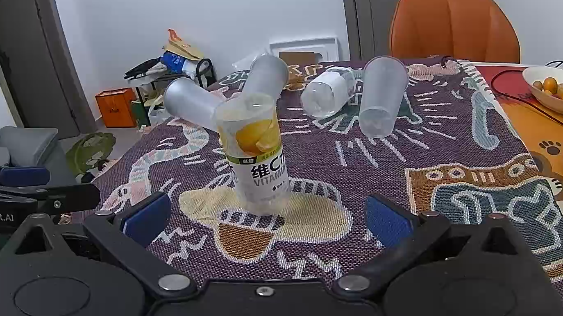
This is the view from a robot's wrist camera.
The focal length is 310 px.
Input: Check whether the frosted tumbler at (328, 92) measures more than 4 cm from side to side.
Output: Yes.
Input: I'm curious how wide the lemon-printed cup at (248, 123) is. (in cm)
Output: 5.5
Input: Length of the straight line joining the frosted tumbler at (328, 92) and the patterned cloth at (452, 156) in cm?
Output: 22.9
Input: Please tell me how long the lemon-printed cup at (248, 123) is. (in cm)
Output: 13.6
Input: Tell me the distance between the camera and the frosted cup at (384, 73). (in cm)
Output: 47.0
